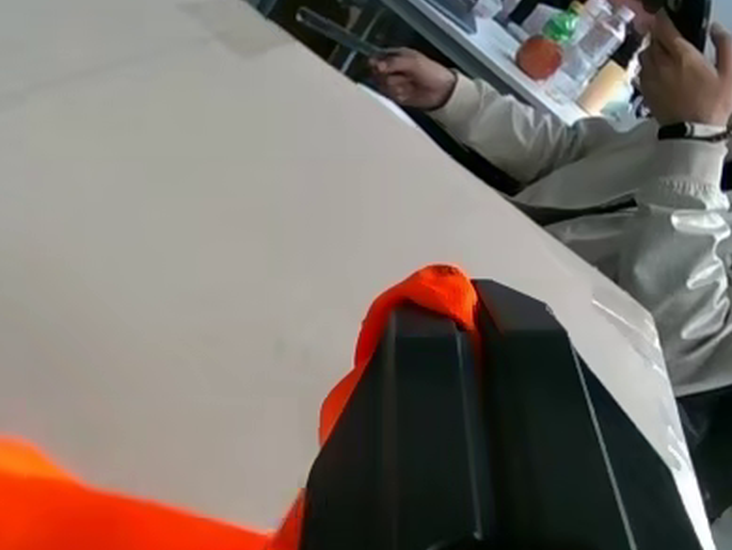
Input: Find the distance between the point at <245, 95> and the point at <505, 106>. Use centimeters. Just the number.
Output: 78.9
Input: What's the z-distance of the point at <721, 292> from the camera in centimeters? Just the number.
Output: 78.9
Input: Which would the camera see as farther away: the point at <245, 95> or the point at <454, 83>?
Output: point at <454, 83>
